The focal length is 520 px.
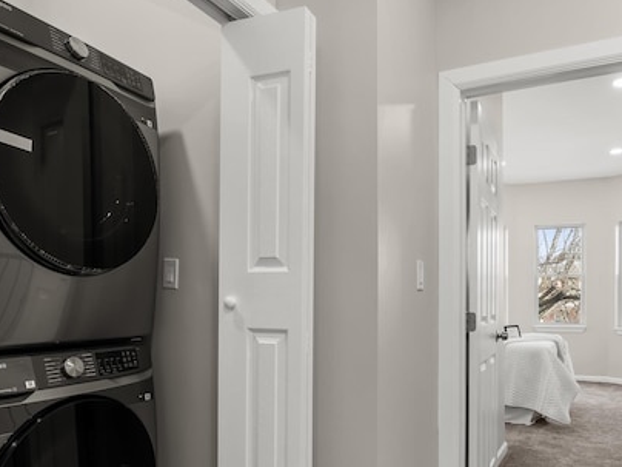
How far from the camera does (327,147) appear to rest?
1.77m

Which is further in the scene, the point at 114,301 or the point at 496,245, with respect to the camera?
the point at 496,245

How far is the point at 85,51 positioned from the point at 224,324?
0.99 m

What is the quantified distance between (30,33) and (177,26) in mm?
672

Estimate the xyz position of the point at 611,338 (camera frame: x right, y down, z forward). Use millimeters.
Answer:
(4139, 1433, 6767)

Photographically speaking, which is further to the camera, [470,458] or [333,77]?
[470,458]

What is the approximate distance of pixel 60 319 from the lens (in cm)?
161

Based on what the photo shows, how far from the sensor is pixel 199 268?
2.04 m

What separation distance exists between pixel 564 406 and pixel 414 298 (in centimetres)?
318

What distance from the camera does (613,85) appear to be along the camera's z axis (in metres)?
4.24

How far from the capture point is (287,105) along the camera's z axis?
5.56 feet

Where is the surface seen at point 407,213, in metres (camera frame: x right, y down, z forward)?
(0.36, -0.07, 1.92)

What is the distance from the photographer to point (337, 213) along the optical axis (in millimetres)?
1727

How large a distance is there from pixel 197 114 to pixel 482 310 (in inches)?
61.3

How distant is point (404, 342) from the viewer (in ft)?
6.00

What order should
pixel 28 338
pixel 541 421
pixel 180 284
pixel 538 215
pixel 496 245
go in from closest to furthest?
pixel 28 338 < pixel 180 284 < pixel 496 245 < pixel 541 421 < pixel 538 215

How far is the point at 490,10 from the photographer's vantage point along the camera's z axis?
225 centimetres

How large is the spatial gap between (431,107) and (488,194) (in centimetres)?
75

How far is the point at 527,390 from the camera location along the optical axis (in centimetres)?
439

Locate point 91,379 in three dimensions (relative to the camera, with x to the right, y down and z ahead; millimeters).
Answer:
(-691, 468, 1678)

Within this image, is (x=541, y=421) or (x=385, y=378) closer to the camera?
(x=385, y=378)

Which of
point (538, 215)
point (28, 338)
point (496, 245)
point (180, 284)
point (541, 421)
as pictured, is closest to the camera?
point (28, 338)

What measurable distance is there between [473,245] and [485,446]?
100 centimetres
